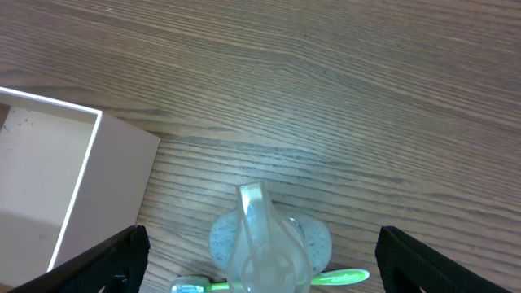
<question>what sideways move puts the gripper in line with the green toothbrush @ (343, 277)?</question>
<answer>Right: 0.080 m.</answer>
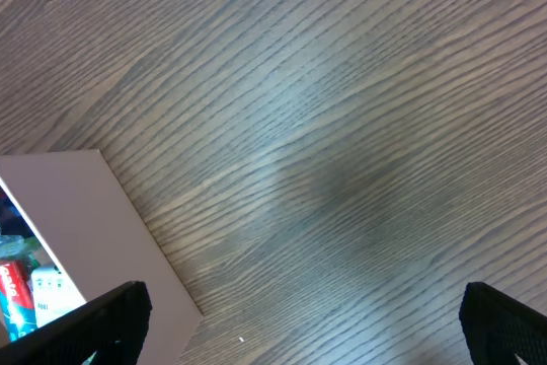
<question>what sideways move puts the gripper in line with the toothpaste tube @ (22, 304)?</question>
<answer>Left: 0.252 m.</answer>
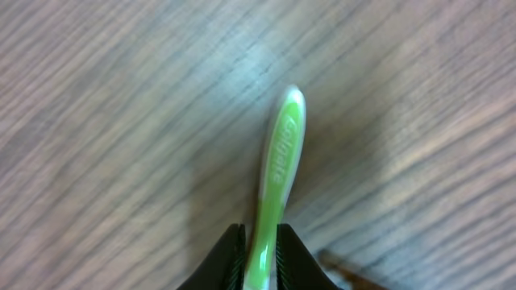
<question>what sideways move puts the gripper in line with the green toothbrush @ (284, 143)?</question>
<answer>Right: 0.012 m.</answer>
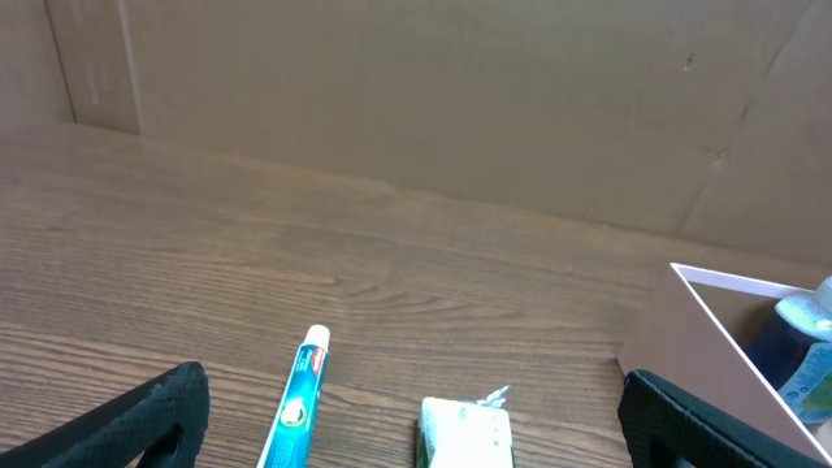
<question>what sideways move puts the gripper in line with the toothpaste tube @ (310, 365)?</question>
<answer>Left: 0.071 m.</answer>
